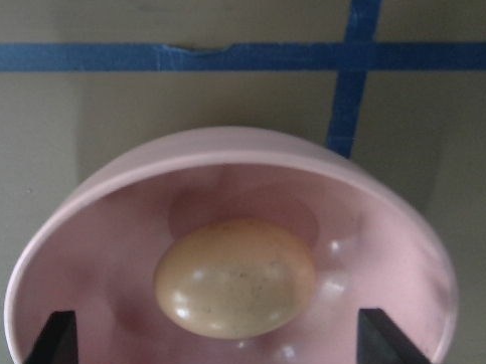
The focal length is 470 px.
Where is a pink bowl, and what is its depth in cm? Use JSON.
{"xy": [89, 262], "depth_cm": 17.2}
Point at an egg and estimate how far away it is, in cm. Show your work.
Location: (236, 278)
Edges: (156, 299), (312, 260)
Apparent size = √((312 - 156)² + (299 - 260)²) = 161 px
Actual size ≈ 6.1 cm
Distance from the camera = focal length × actual size / apparent size = 470 × 6.1 / 161 = 17.8 cm
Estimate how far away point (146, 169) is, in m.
0.11
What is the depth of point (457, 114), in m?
0.16
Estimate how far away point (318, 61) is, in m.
0.15
